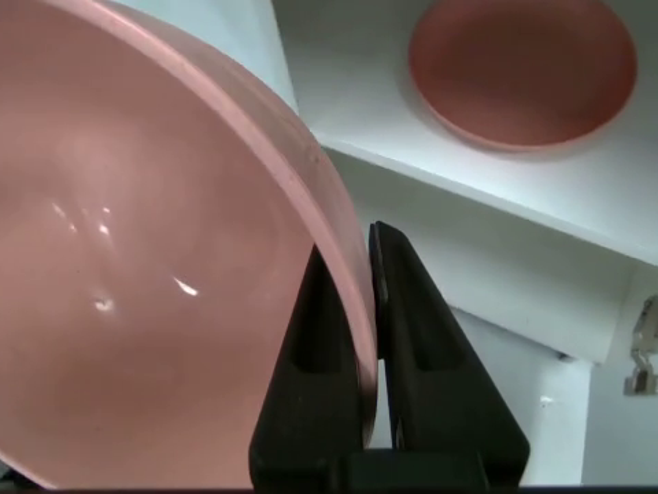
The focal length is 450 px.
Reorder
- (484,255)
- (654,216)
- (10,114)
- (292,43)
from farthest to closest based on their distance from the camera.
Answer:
1. (484,255)
2. (292,43)
3. (654,216)
4. (10,114)

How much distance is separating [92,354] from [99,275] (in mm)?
29

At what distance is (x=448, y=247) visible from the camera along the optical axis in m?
0.577

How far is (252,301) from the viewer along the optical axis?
0.516 feet

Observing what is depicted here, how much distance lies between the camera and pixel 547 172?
318 mm

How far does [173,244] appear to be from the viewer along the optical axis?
6.38 inches

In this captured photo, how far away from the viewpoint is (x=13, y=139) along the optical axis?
0.137 meters

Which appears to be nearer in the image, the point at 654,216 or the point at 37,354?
the point at 37,354

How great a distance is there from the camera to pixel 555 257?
0.548 meters

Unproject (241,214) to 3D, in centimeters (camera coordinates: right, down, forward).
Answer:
(-2.9, -1.1, 15.0)

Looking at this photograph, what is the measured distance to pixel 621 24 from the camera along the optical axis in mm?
308

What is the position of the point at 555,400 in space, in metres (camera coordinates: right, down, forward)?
(0.316, 0.213, 0.615)

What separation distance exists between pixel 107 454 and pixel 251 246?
8.2 cm

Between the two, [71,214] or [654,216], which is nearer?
[71,214]

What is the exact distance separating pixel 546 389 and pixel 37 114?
26.40 inches

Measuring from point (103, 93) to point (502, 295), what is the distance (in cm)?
51.9

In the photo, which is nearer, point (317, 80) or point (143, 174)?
point (143, 174)

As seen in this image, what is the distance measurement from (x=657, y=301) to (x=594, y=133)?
0.249 meters

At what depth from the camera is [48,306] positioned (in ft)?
0.511

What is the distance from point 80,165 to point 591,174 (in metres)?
0.317

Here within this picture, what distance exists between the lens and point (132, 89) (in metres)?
0.127

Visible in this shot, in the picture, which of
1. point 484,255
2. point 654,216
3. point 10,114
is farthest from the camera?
point 484,255

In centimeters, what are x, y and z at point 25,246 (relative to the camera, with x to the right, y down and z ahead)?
(-10.4, 0.0, 15.2)
